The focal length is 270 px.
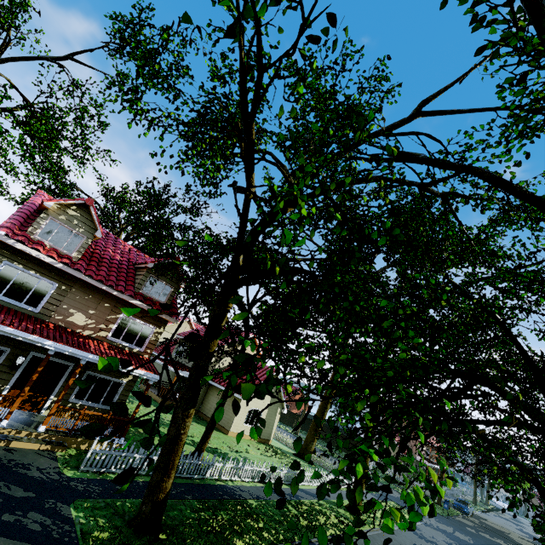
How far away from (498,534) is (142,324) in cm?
4512

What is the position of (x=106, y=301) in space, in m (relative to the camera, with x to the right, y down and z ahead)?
(-8.20, 1.41, 13.48)

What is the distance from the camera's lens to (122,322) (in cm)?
1402

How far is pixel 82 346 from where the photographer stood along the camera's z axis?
1147 cm

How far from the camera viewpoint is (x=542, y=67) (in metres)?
3.67

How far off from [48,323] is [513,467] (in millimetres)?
17400

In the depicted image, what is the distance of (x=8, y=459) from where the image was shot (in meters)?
8.70

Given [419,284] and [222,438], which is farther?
[222,438]

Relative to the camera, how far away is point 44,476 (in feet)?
28.5

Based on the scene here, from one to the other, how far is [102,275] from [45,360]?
4270 millimetres

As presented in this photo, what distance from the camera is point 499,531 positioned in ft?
107

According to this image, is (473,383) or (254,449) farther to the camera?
(254,449)

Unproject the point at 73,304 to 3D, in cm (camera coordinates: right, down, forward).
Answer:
(-914, 147, 1253)

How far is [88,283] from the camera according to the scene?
1296cm

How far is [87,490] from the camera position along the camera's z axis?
350 inches

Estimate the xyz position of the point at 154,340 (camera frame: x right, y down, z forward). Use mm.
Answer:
(-6553, 3761, 15141)

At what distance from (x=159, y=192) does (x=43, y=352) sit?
18.8 meters

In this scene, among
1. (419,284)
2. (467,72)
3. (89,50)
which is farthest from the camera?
(89,50)

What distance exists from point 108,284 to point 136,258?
448cm

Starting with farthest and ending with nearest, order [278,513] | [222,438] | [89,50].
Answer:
1. [89,50]
2. [222,438]
3. [278,513]

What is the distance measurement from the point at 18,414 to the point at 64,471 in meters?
3.58

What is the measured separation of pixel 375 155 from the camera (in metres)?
6.80

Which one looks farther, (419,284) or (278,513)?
(278,513)
